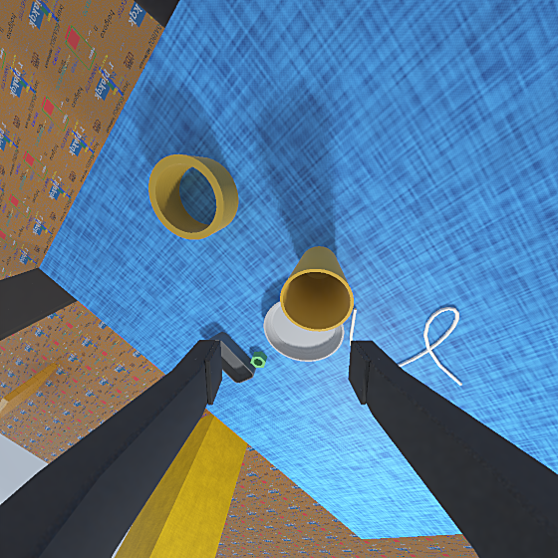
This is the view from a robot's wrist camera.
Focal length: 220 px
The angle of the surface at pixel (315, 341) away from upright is 90°.
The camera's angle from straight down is 28°.
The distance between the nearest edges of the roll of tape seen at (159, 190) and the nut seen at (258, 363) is 23cm.
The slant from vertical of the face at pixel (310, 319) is 6°.
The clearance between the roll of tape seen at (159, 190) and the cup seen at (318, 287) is 10cm.
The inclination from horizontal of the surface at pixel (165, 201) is 90°.
